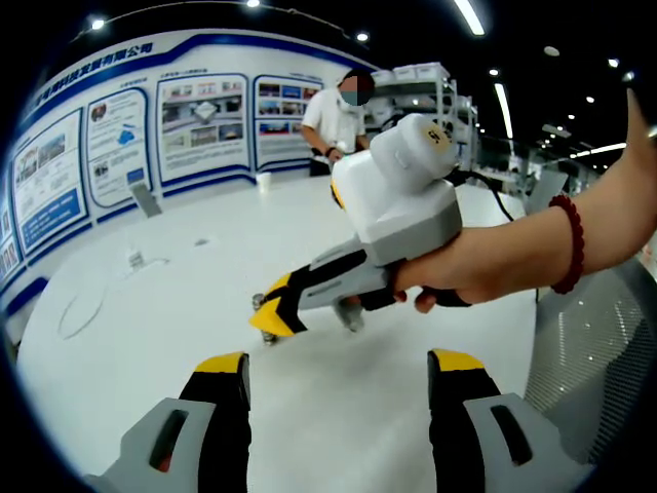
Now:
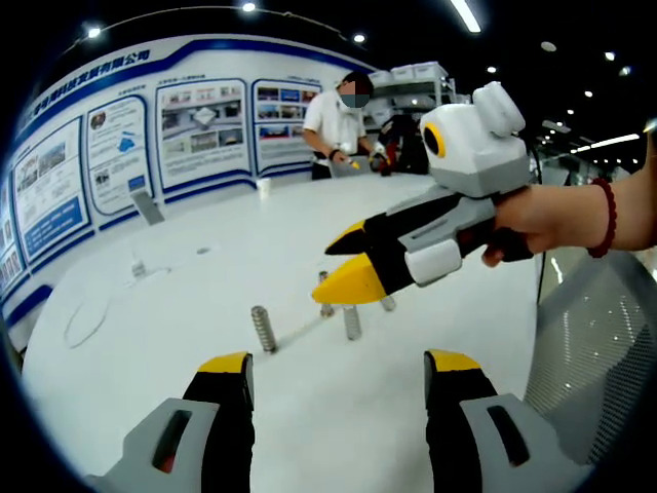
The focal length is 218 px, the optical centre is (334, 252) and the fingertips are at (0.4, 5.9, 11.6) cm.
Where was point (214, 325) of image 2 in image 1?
[211, 316]
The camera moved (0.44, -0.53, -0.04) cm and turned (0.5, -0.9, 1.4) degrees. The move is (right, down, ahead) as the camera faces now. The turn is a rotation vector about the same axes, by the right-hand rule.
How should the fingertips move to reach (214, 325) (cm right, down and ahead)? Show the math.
In image 1: (211, 316)
Lens distortion: too large to triangulate
Estimated depth ≈ 24.0 cm
Right of the camera ≈ -15.6 cm
Down from the camera ≈ 9.4 cm
From the fingertips = (right, down, depth) − fingertips = (-15.6, 9.4, 24.0) − (0.4, 5.9, 11.6) = (-16.0, 3.5, 12.4) cm
Between the fingers? no
